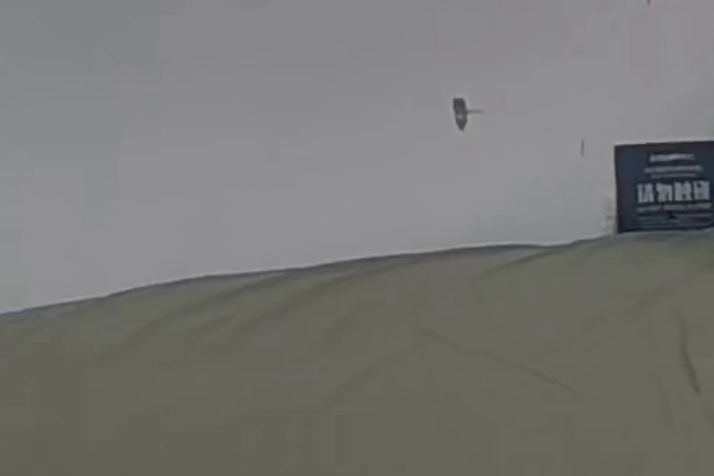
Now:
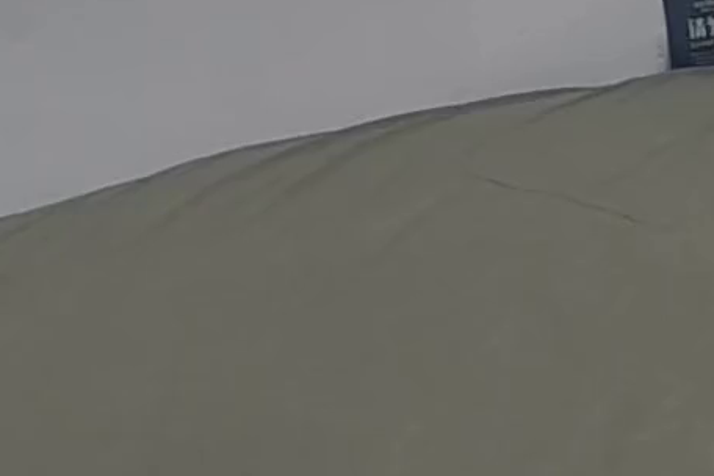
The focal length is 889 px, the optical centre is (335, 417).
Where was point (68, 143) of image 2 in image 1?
[28, 253]
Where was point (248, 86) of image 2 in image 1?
[208, 217]
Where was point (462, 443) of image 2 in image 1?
out of view
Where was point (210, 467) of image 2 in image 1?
out of view
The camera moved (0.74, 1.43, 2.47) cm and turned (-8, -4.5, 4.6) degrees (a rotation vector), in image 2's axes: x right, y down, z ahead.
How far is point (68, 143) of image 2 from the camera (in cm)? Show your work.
In image 1: (28, 253)
Lens distortion: too large to triangulate
Depth by eye ≈ 116.8 cm
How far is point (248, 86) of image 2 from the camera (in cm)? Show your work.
In image 1: (208, 217)
Lens distortion: too large to triangulate
Depth by eye ≈ 113.7 cm
